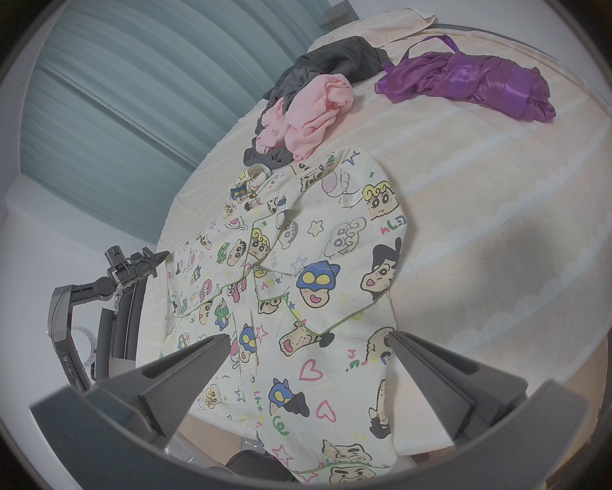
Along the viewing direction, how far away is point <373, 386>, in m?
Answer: 0.103 m.
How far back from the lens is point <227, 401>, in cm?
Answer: 18.5 cm.
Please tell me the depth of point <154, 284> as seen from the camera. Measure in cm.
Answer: 69.5 cm.
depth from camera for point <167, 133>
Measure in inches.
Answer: 42.7 in.
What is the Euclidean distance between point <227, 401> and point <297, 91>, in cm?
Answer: 53.5 cm.
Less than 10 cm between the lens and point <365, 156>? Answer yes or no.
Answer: No.
